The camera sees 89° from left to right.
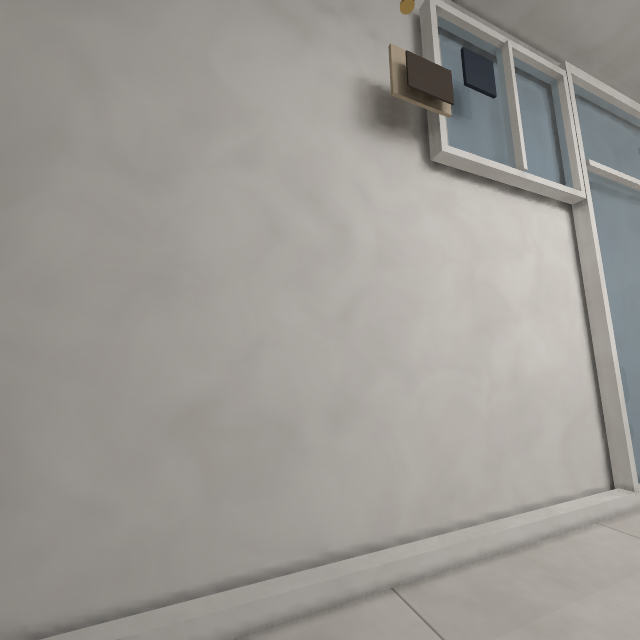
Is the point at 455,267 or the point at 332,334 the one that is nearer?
the point at 332,334

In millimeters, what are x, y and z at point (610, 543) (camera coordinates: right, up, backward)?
(1250, -962, -1395)

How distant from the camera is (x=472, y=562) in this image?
126.8 cm

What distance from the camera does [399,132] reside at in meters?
1.650

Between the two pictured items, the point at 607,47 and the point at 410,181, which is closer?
the point at 410,181

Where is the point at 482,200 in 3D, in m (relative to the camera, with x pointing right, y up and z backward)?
(0.913, 0.671, -1.821)

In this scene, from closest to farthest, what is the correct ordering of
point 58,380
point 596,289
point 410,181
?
point 58,380, point 410,181, point 596,289

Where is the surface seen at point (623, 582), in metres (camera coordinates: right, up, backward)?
(1.064, -0.921, -1.137)

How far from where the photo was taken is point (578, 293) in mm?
2043

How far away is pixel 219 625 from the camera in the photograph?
0.906 metres

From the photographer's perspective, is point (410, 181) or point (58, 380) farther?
point (410, 181)

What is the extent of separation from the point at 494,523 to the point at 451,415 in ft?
1.585

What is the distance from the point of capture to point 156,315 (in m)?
1.076

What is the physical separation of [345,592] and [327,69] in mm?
2125

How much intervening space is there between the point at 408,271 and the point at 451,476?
94.3 cm

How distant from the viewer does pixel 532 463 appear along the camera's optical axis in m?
1.650

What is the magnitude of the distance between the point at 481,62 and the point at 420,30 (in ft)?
1.374

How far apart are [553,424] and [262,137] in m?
2.044

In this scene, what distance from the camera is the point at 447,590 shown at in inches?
43.54

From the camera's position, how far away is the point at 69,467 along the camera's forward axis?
0.926m

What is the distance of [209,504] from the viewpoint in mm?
1050

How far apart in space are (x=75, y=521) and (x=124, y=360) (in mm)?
458

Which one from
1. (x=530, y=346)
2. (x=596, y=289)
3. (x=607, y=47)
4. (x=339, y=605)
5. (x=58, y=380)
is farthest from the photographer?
(x=607, y=47)
